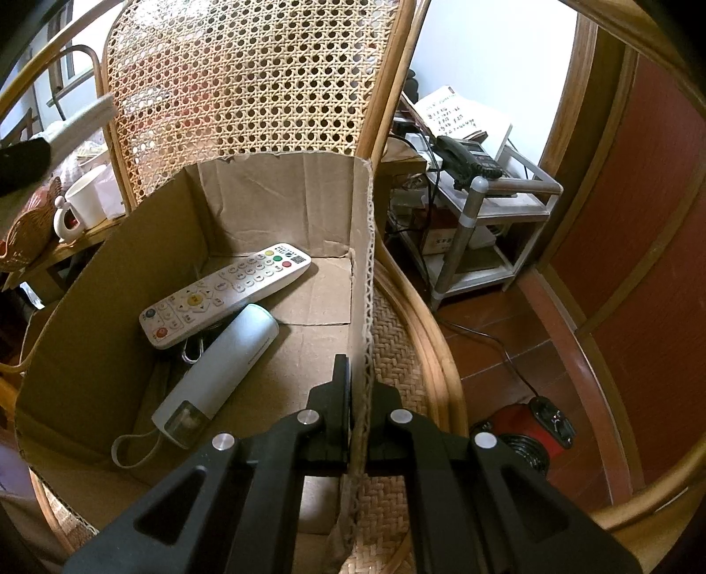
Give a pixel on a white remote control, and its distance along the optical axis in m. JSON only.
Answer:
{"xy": [225, 293], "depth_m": 0.181}

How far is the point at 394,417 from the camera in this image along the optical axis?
7.6 cm

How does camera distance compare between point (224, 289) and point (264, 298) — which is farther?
point (264, 298)

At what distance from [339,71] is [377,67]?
3.6cm

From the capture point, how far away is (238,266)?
0.202m

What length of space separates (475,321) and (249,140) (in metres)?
0.747

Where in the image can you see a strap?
[116, 448]

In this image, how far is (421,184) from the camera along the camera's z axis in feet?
2.256

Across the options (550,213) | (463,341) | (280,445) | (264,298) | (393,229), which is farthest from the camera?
(393,229)

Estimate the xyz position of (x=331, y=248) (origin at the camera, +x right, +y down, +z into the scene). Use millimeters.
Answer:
(-18, -40, 243)

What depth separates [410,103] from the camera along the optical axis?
2.042 feet

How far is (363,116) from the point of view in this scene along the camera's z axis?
0.705 ft

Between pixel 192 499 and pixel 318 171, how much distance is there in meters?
0.206

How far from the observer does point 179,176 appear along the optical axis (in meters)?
0.177

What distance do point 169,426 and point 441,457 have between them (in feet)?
0.474

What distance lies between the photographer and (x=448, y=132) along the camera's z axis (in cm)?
67.3

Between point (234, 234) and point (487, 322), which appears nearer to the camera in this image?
point (234, 234)

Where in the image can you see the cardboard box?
(364, 273)

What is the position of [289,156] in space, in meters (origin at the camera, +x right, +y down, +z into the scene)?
(-0.047, -0.103, 0.183)

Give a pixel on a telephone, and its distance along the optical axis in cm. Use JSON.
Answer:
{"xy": [468, 161], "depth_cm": 48.2}

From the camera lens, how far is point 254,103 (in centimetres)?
21.6
